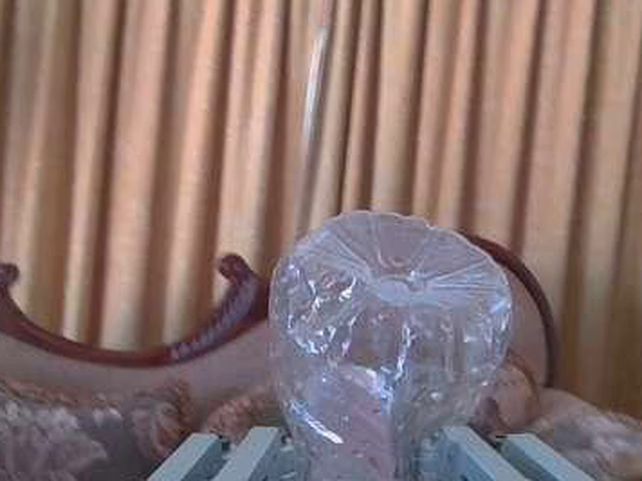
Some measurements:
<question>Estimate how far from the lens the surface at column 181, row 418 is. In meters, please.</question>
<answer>1.52 metres</answer>
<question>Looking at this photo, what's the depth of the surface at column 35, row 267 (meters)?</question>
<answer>2.26 metres</answer>
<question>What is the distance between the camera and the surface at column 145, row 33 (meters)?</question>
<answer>2.26 metres</answer>
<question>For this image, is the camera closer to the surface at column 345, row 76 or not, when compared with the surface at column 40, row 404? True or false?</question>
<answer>false</answer>
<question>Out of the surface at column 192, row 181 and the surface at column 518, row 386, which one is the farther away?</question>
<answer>the surface at column 192, row 181</answer>
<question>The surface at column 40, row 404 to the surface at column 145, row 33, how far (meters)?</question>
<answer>1.27 metres</answer>
